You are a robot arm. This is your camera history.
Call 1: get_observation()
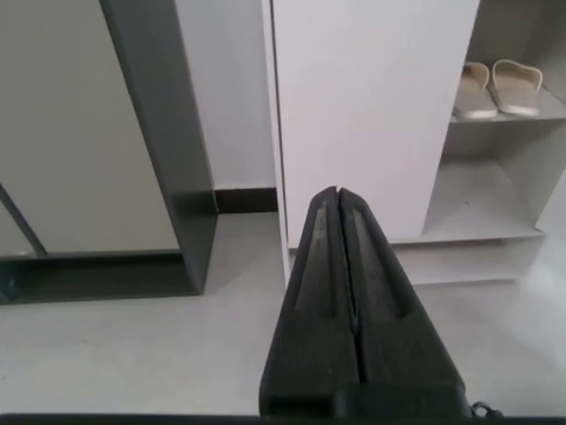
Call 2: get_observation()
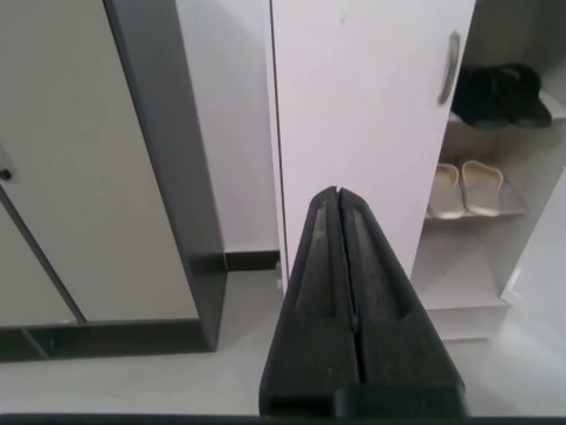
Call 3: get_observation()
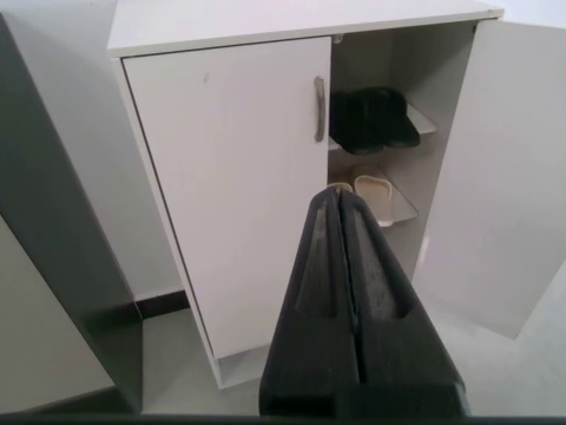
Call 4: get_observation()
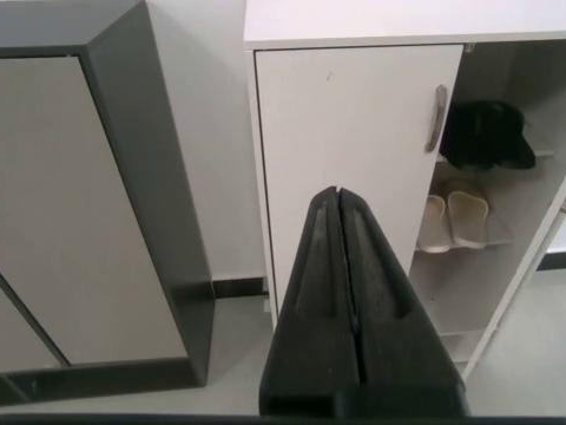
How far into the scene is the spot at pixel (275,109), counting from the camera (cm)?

It's about 45.0 centimeters away.

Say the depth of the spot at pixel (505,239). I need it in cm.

That's 68.5 centimeters.

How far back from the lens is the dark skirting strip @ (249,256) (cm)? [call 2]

About 100.6 centimeters.

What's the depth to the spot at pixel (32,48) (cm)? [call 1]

The depth is 45.6 centimeters.

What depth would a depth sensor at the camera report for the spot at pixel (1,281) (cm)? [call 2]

70.2 centimeters from the camera.

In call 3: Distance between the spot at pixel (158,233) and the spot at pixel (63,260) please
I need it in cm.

I'd say 26.3 centimeters.

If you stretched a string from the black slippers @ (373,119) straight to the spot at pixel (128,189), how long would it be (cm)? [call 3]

About 49.1 centimeters.

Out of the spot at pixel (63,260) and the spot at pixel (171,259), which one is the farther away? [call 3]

The spot at pixel (171,259) lies farther out.

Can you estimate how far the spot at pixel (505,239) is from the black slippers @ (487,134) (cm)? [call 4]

My estimate is 22.2 centimeters.

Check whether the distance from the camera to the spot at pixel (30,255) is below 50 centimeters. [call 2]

no

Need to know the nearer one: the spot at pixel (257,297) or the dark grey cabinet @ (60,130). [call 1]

The closer one is the dark grey cabinet @ (60,130).

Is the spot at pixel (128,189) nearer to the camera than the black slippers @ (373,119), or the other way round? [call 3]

Closer: the black slippers @ (373,119)

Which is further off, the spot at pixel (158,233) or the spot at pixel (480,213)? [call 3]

The farther one is the spot at pixel (158,233).

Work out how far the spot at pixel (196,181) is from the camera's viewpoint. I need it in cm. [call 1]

Roughly 74.6 centimeters.

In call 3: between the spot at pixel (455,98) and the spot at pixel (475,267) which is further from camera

The spot at pixel (475,267), I'd say.

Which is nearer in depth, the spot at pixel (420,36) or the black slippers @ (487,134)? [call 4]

The closer one is the spot at pixel (420,36).

